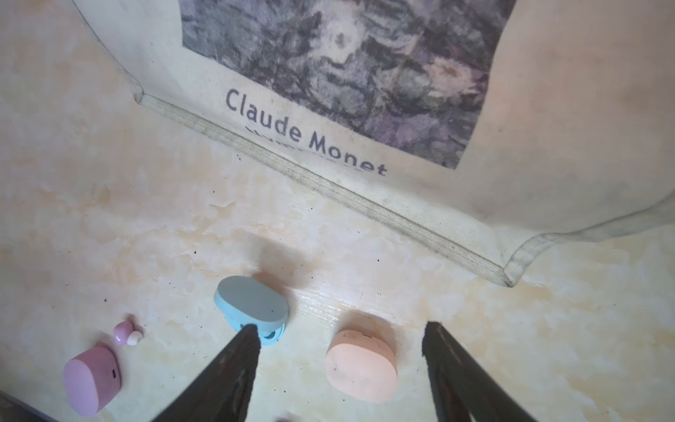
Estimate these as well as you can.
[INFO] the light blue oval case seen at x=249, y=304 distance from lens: 18.5 centimeters
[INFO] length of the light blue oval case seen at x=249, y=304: 6.1 centimeters
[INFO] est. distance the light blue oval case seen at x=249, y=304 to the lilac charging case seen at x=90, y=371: 20.9 centimeters
